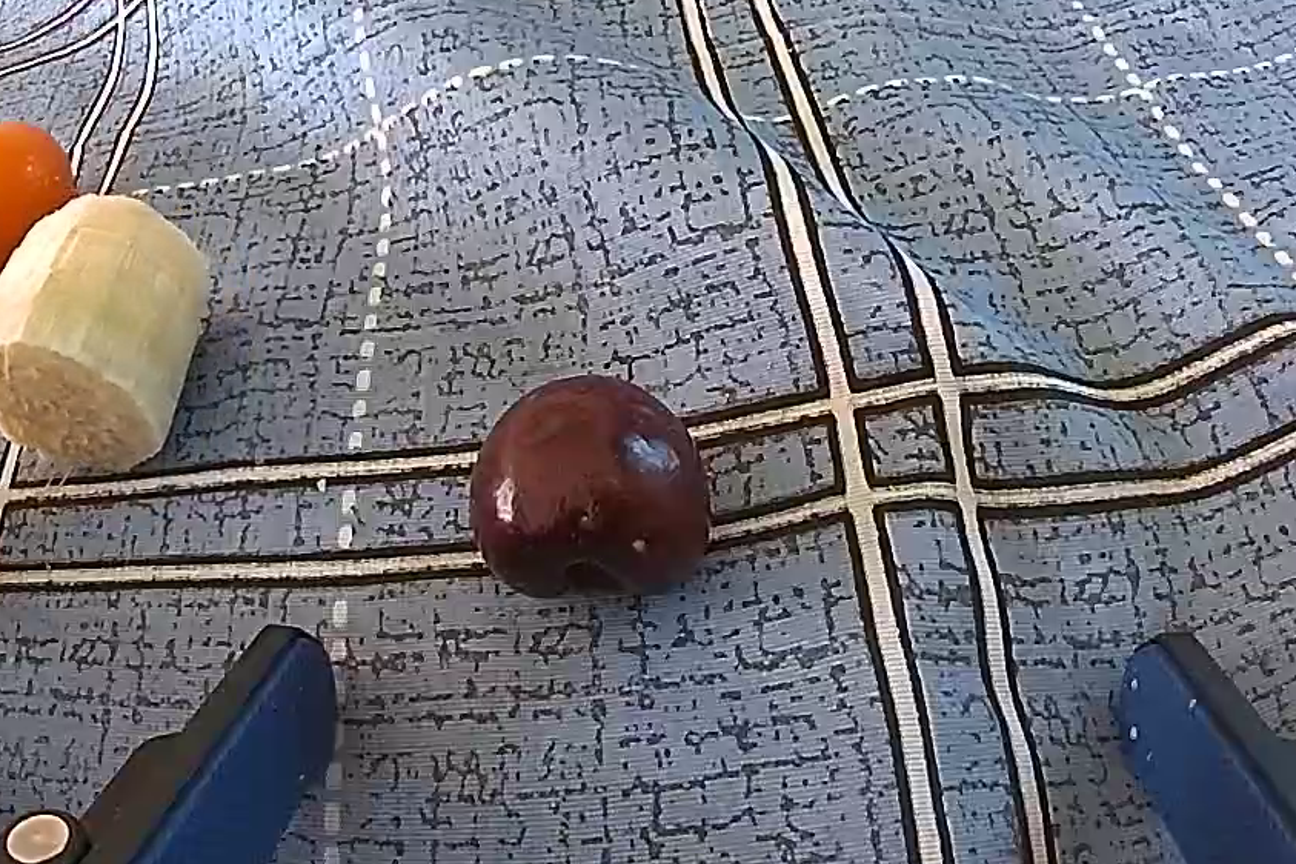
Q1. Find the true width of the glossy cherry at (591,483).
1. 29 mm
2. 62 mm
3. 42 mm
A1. 1. 29 mm

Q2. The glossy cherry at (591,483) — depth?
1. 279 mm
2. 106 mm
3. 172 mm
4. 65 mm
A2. 2. 106 mm

